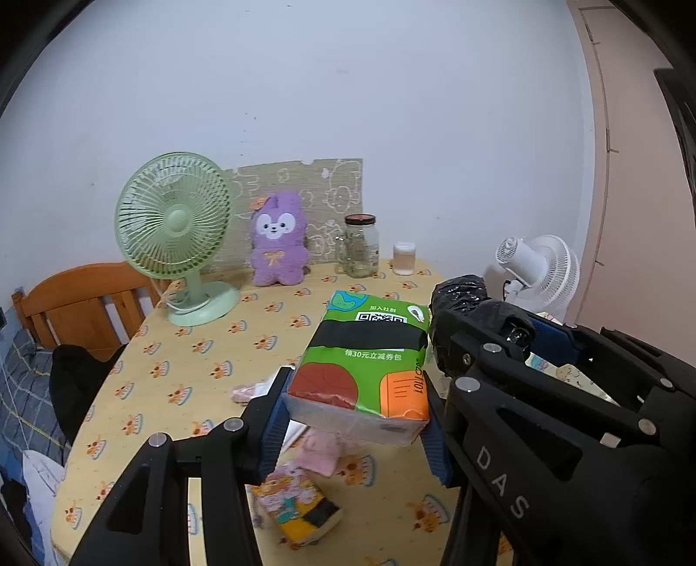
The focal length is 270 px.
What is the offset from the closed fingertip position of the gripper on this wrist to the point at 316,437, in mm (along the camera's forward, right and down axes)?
(127, -37, 106)

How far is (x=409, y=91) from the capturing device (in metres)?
0.535

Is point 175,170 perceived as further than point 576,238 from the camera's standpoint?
No

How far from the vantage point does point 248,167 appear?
567 mm

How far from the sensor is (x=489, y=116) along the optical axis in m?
0.590

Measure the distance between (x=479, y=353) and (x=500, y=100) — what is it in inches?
36.65

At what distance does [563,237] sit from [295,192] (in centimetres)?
107.6

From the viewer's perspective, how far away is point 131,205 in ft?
0.952

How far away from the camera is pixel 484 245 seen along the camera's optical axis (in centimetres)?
80.4

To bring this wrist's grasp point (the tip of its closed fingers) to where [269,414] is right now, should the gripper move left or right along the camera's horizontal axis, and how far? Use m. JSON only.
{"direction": "left", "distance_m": 0.027}

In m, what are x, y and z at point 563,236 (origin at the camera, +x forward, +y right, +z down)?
(0.854, 0.913, -0.293)

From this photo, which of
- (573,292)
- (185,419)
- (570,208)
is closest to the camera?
(185,419)

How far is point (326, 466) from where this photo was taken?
0.705 feet

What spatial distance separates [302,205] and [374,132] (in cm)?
27.0

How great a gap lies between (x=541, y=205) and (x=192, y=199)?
1078 mm

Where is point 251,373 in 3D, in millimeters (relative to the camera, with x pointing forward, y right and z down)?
(357, -142, 98)

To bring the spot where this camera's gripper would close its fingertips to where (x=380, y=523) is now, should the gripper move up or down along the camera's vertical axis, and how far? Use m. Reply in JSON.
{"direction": "down", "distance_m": 0.159}

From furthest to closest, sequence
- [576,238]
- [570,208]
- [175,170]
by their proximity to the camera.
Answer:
[576,238], [570,208], [175,170]

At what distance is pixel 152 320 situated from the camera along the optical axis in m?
0.475

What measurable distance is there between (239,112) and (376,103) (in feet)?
1.140

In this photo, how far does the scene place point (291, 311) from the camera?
1.655 feet

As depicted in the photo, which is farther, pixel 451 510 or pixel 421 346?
pixel 451 510

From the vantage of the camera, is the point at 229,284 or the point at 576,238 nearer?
the point at 229,284

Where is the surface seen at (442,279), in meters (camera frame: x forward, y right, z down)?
(0.623, 0.222, -0.060)

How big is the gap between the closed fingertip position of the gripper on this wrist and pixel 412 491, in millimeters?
173

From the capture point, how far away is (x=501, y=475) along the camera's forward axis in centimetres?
4.1

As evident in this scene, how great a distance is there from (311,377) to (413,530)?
199 mm
